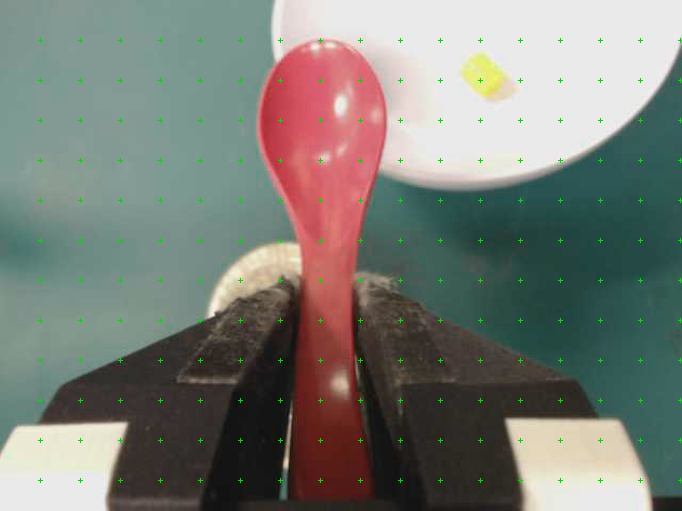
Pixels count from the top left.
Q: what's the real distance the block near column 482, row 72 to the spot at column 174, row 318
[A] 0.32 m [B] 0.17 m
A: [B]
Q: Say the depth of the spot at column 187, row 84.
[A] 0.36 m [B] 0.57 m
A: [A]
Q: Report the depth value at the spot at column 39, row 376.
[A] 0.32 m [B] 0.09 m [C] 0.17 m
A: [A]
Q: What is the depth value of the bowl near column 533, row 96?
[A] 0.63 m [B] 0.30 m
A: [B]
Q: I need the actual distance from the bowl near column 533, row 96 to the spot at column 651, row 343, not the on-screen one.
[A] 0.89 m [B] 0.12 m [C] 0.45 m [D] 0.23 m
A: [B]
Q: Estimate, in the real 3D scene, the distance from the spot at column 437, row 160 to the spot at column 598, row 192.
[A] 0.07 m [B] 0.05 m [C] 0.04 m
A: [A]
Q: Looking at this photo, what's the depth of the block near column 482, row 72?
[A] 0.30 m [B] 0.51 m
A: [A]
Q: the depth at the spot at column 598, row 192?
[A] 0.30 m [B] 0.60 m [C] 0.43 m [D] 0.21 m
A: [A]
